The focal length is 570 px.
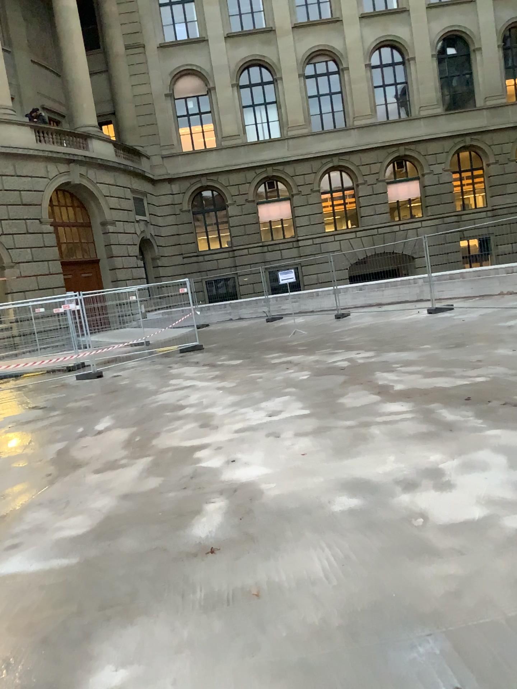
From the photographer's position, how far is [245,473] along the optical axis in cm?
447

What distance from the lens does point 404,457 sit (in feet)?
13.9

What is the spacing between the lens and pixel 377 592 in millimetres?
2539

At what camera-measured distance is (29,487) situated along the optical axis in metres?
4.89

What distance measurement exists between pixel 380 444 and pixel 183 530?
1854 millimetres

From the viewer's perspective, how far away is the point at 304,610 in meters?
2.48

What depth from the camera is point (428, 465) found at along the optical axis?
3.98 meters

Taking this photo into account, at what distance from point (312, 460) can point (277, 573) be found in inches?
69.0

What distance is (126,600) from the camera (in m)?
2.81

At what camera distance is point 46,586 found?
3.07 meters

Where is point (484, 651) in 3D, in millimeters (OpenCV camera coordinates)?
(822, 1137, 2066)

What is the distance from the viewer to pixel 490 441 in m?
4.25

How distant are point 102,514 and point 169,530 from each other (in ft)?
2.29

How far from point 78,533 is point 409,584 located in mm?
2211

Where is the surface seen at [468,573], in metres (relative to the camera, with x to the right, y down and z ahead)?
(0.95, 1.07, 2.58)

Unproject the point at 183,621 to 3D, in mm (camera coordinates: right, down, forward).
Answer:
(-331, 1272, 2551)
